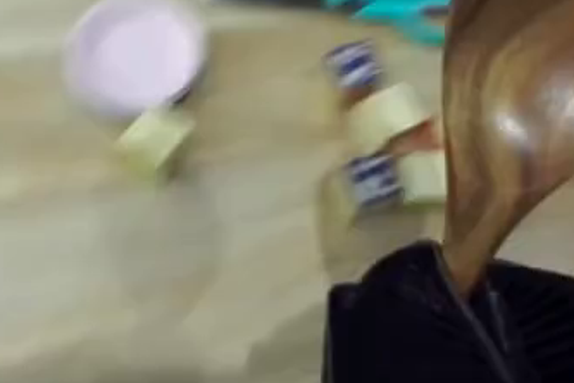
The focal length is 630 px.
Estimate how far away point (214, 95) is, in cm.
41.4
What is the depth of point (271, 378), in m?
0.357
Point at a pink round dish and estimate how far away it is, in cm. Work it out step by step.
Position in the image: (135, 57)
Endpoints: (66, 54), (204, 54)
Span in pixels = 204 - 66 = 138 px
Physical span ≈ 8.5 cm
Depth = focal length · physical span / span in pixels = 630 · 8.5 / 138 = 38.8 cm
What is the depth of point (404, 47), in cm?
45.5
